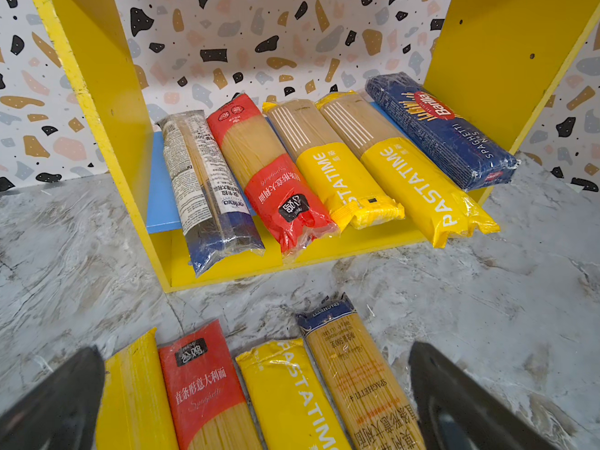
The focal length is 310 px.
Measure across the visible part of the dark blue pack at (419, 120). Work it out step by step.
Physical span ≈ 26.4 cm
Opposite edges: (368, 80), (501, 183)
Span in the image = √((501 − 368)² + (183 − 80)²) = 168 px
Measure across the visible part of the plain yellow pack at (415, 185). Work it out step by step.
Physical span ≈ 28.7 cm
Opposite edges: (326, 96), (466, 236)
Span in the image = √((466 − 326)² + (236 − 96)²) = 198 px
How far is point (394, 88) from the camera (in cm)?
51.3
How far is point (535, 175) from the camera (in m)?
0.621
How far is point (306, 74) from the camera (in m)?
0.673
